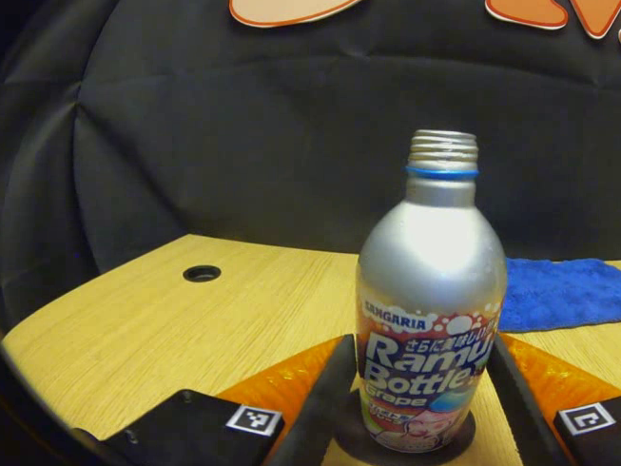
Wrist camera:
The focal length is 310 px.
Estimate how far from the lens the blue towel at (582, 292) is. [centimeters] Round it. Tell me briefly.
Answer: Close to 25 centimetres.
Which has the lower depth value, the surface at (435, 170) or the surface at (543, 334)? Tell me briefly.
Answer: The surface at (435, 170) sits closer.
the surface at (398, 109) further than 20 centimetres from cam
True or false?
Answer: true
How far does the surface at (292, 281) lie from the point of view of this shot? [centimeters] Round it. Tell me briefly.
Answer: 39 centimetres, roughly.
